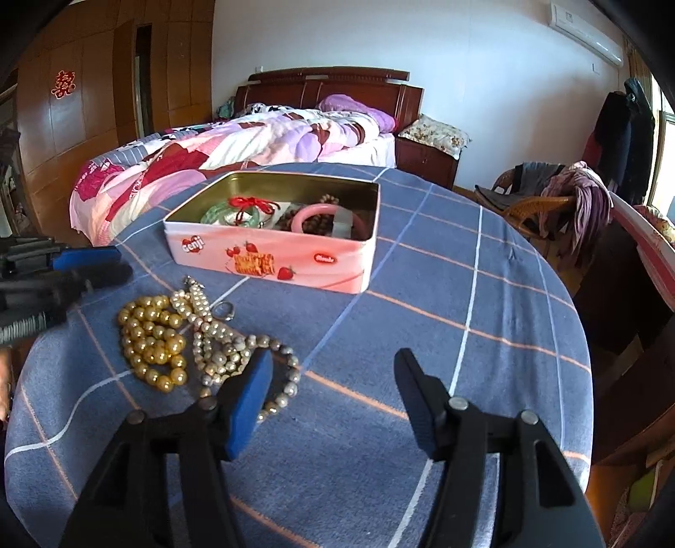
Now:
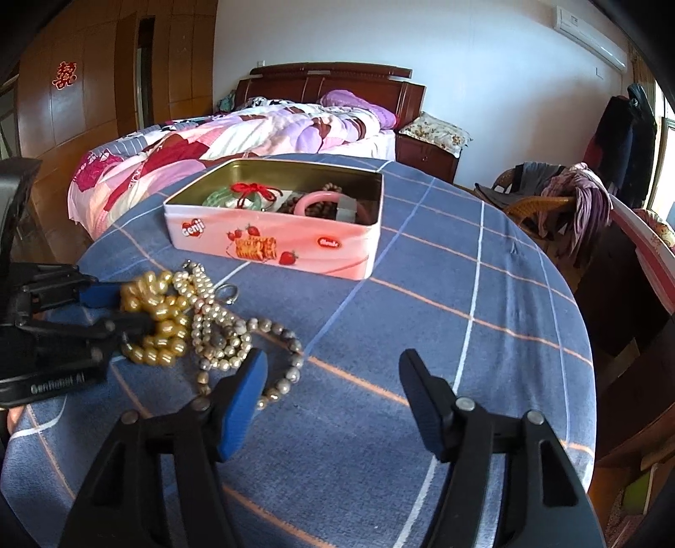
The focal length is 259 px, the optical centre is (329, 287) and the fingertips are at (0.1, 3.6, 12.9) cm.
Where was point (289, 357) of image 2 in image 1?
[287, 372]
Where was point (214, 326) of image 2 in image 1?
[214, 342]
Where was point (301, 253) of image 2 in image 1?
[297, 269]
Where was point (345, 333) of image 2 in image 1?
[342, 347]
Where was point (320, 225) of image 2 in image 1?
[315, 242]
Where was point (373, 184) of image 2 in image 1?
[370, 194]
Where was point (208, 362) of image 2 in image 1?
[209, 378]
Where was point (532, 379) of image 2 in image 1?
[527, 388]
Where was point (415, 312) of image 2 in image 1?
[411, 324]
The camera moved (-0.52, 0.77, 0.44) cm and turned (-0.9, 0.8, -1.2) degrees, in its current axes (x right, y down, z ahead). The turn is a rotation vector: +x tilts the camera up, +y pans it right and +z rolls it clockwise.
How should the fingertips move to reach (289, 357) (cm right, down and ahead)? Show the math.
Match in image 1: (287, 372)
Lens distortion: too large to triangulate
Depth ≈ 14.2 cm
Right of the camera ≈ -2.3 cm
Down from the camera ≈ 4.0 cm
Offset = (right, down, depth) − fingertips = (-2.3, 4.0, 14.2) − (0.1, 3.6, 12.9) = (-2.4, 0.4, 1.3) cm
Between the fingers? maybe
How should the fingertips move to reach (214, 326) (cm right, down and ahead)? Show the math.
Match in image 1: (214, 342)
Lens distortion: too large to triangulate
Depth ≈ 15.0 cm
Right of the camera ≈ -7.2 cm
Down from the camera ≈ 2.4 cm
Offset = (right, down, depth) − fingertips = (-7.2, 2.4, 15.0) − (0.1, 3.6, 12.9) = (-7.3, -1.2, 2.1) cm
Between the fingers? no
